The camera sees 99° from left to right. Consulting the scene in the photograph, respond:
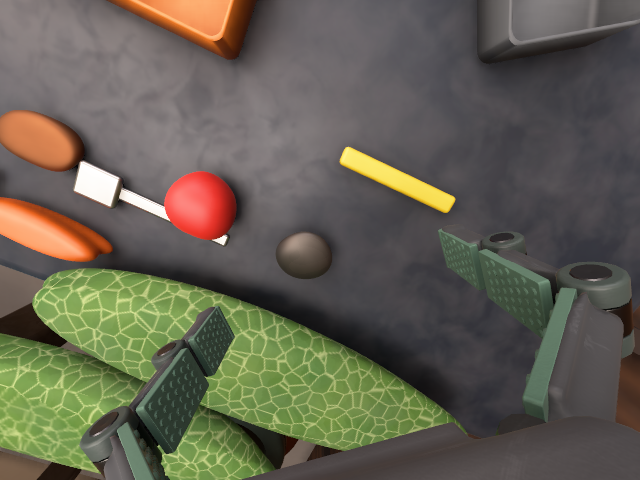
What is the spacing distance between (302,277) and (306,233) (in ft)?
0.161

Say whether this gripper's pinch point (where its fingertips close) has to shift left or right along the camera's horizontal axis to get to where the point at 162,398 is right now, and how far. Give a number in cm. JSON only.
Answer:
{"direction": "left", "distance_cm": 6.9}

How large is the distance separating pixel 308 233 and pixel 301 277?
50mm

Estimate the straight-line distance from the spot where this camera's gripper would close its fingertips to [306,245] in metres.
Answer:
0.100

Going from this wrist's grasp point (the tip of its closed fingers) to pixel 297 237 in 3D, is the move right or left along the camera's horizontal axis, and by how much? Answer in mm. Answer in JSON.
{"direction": "left", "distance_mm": 28}

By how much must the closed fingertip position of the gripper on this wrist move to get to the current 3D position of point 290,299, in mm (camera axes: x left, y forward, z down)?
(39, 138, 38)

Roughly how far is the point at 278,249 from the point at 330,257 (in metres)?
0.052

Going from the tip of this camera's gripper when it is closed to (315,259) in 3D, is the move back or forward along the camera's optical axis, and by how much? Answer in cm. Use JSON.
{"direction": "forward", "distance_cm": 10.1}

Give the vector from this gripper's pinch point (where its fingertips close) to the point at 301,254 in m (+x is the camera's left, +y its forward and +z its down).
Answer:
(0.024, 0.098, -0.014)

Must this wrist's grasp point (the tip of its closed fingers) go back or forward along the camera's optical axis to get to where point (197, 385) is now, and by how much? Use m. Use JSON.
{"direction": "back", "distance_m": 0.037}

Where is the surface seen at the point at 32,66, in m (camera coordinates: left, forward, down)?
(0.252, 0.241, -0.152)

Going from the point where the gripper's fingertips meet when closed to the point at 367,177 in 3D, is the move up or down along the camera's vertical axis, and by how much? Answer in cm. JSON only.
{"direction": "up", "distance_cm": 8.9}

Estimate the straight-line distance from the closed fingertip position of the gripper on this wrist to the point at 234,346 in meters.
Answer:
0.128

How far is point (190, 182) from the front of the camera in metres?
0.225

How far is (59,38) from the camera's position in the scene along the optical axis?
23.5 cm

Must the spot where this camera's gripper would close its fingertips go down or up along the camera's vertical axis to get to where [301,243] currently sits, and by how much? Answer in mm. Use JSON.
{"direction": "up", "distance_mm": 25}

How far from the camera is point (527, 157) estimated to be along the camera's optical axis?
26.5 centimetres

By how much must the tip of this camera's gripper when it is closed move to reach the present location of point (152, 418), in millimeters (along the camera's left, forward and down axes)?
(69, -65, 39)

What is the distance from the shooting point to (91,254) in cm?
25.9

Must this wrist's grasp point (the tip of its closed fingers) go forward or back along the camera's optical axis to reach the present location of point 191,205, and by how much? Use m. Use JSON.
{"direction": "forward", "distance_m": 0.054}
